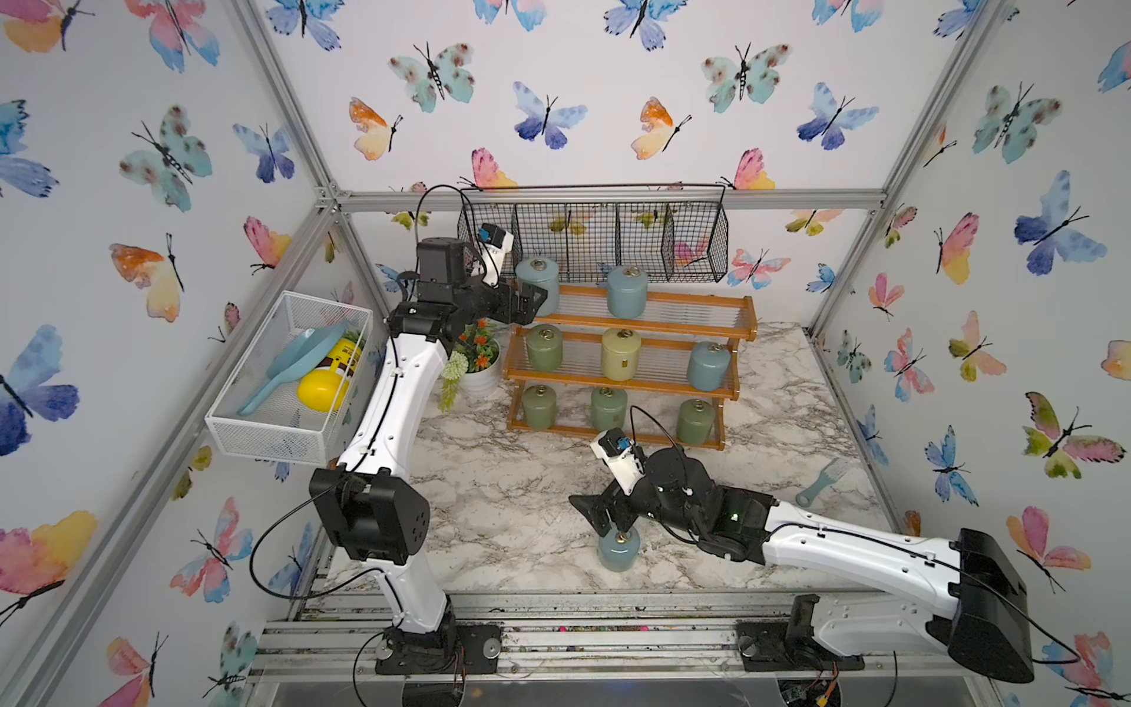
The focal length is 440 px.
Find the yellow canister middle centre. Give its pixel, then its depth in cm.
(620, 346), 88.1 cm
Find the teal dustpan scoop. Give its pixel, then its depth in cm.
(302, 355), 68.6 cm
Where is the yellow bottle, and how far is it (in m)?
(324, 389), 0.709 m
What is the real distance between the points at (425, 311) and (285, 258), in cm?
44.1
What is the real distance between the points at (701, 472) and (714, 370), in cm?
36.8
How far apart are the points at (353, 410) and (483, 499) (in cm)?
43.0
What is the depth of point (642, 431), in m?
1.045
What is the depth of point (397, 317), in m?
0.564
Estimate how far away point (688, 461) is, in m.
0.550
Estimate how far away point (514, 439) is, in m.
1.019
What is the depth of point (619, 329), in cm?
88.4
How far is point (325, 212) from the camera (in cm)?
90.8
